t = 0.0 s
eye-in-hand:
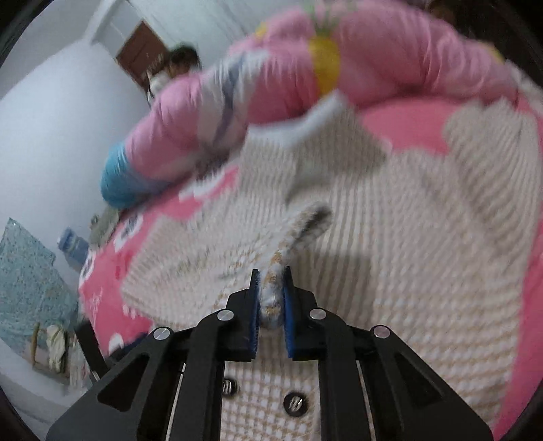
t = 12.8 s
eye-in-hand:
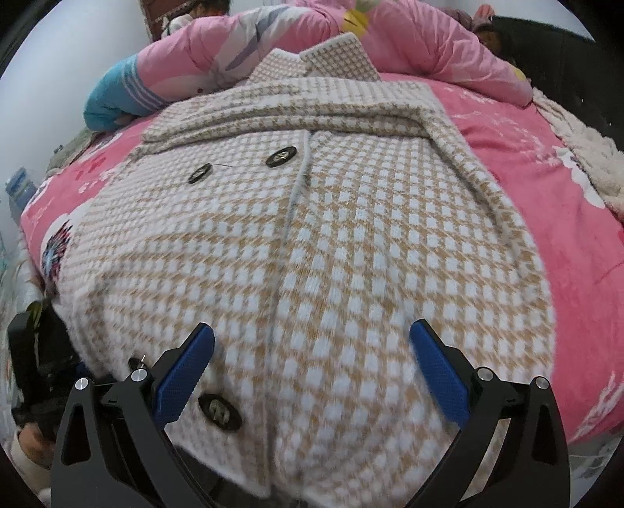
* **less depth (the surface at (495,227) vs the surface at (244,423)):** The surface at (244,423)
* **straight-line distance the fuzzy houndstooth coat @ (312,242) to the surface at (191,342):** 3.0 inches
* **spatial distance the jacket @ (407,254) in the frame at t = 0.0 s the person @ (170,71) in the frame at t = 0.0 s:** 56.5 inches
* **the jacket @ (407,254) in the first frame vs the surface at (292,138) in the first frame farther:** The surface at (292,138) in the first frame
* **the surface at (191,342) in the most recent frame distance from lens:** 3.5 inches
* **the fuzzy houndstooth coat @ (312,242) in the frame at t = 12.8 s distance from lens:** 5.0 inches
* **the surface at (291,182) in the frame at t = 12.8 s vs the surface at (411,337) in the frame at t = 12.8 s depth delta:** 1.7 inches
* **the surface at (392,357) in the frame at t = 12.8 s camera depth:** 3.9 inches
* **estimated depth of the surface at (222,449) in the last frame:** 3.6 inches
